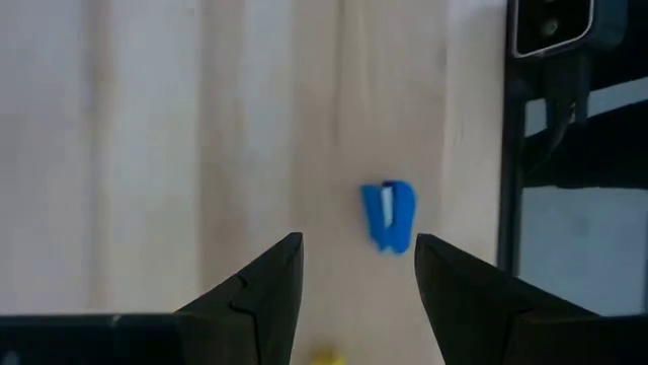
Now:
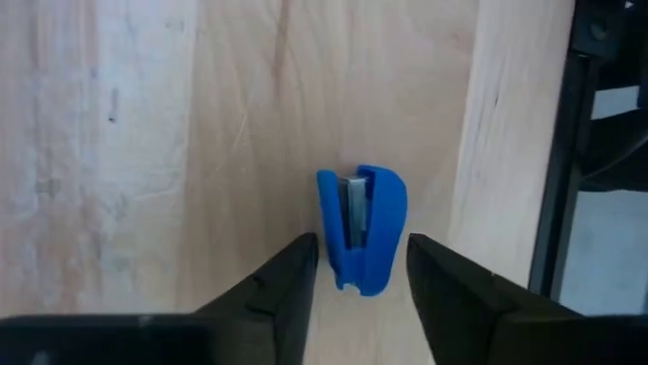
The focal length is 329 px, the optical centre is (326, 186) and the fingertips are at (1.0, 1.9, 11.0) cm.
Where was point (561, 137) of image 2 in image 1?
[507, 151]
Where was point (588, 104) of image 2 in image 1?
[522, 127]
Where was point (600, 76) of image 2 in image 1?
[526, 103]
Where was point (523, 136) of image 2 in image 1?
[482, 152]
